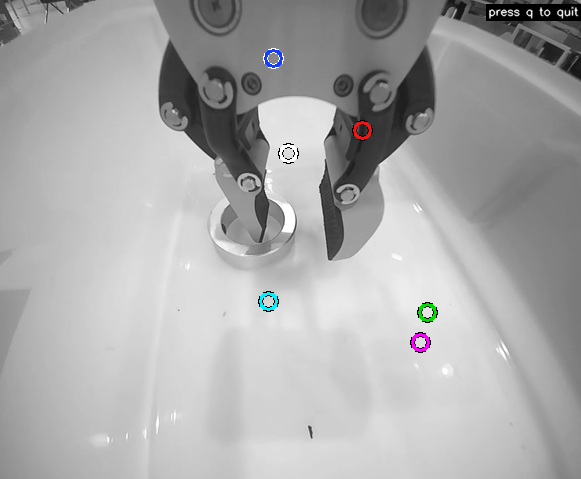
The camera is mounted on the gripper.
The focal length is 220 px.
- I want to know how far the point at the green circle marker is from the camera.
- 118 millimetres
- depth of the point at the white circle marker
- 187 millimetres
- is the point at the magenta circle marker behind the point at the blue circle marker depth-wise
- yep
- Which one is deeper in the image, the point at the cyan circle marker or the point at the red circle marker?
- the point at the cyan circle marker
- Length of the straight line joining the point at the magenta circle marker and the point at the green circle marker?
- 18 millimetres
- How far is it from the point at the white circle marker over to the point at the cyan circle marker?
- 129 millimetres
